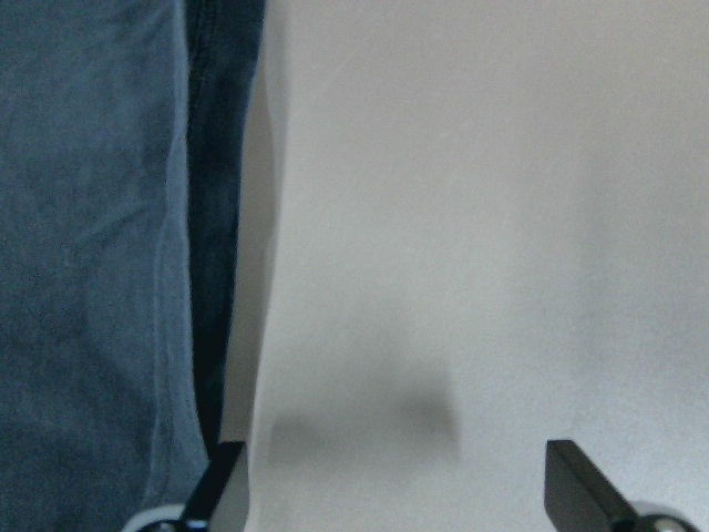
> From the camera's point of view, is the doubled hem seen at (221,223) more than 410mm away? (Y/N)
N.
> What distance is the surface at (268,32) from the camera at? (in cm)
About 18.5cm.
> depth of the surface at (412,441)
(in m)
About 0.167m.
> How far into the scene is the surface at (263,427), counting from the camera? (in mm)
About 161mm.
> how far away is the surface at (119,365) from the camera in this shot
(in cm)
About 15.9cm.
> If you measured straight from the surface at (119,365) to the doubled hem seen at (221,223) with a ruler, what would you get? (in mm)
About 55mm.
